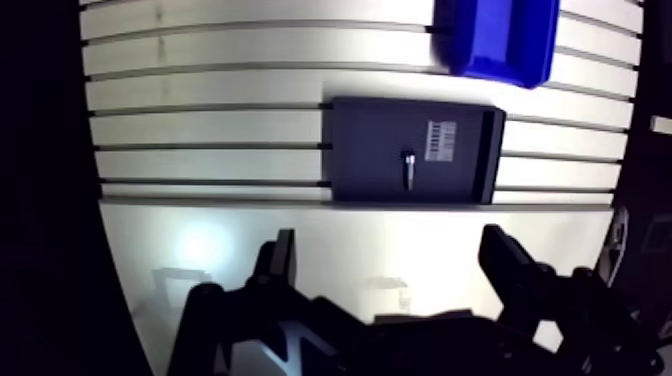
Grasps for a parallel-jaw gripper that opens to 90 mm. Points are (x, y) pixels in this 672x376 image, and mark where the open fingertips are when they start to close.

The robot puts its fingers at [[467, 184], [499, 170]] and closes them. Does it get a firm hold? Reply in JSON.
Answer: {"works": true}

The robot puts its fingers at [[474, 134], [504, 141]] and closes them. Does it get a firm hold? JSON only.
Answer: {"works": true}

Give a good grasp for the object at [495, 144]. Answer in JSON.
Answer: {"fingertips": [[474, 133], [504, 149]]}

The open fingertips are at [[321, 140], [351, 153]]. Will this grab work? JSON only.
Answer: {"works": true}

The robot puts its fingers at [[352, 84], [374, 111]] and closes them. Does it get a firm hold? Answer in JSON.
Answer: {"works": true}

